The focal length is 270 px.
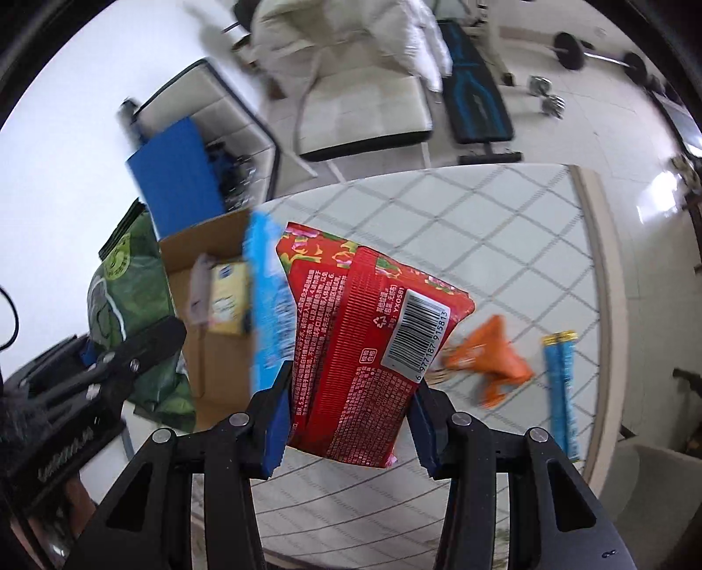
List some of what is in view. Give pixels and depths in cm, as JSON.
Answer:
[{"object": "orange packet", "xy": [492, 351], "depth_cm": 23.6}, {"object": "yellow packet", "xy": [226, 303], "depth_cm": 32.8}, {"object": "box", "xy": [206, 351], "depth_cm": 39.7}, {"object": "green packet", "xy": [132, 290], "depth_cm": 11.9}, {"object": "blue stick packet", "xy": [560, 386], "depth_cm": 22.6}, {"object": "checked tablecloth", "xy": [505, 246], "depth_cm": 27.6}]

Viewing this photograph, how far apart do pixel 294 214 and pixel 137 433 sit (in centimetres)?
70.0

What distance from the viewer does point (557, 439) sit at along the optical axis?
0.706 feet

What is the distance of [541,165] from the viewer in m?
0.26

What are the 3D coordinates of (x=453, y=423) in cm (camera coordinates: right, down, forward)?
(3.2, 3.8, 7.1)

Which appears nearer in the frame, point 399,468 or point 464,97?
point 399,468

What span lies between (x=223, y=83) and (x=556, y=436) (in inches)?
40.68

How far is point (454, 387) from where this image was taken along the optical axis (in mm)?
282

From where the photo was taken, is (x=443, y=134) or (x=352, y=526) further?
(x=443, y=134)

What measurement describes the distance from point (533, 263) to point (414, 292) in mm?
263

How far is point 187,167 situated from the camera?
67.3 centimetres

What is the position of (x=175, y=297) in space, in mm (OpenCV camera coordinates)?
(-327, 0, 436)

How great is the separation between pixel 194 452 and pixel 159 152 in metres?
0.95

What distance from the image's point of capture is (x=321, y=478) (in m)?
0.32

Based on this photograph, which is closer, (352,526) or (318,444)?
(318,444)

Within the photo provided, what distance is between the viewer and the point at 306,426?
10.1cm

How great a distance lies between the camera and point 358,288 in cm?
9.0

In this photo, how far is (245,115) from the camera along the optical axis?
0.65 m
